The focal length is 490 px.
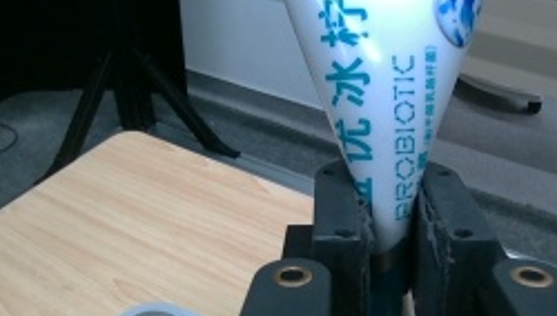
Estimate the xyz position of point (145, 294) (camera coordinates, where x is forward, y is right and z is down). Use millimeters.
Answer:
(431, -112, 118)

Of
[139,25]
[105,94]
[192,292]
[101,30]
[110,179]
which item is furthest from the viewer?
[105,94]

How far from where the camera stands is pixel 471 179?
1.43m

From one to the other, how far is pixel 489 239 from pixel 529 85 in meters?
1.35

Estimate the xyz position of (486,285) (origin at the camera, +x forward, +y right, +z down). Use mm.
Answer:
(68, 31, 19)

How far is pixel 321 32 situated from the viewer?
3.08 inches

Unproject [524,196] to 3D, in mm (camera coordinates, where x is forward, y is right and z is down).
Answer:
(1369, 738, 117)

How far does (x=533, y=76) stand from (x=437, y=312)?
133.7 centimetres

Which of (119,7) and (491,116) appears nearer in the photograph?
(119,7)

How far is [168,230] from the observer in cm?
49.0

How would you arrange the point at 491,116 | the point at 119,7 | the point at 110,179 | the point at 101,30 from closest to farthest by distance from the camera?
the point at 110,179 → the point at 119,7 → the point at 101,30 → the point at 491,116

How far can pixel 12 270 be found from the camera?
0.46 metres

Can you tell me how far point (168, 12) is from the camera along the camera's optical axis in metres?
1.43

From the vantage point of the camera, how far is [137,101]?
1.61 metres

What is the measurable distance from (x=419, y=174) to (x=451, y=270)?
20 mm

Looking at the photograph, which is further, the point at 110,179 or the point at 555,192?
the point at 555,192

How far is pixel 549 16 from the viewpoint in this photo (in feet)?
3.69

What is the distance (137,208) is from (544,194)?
1.28 m

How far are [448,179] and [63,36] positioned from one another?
170.8cm

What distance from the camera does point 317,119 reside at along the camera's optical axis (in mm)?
1637

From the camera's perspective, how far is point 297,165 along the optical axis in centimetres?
152.6

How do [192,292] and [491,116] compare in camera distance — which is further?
[491,116]

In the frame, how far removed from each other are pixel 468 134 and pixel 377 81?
65.99 inches
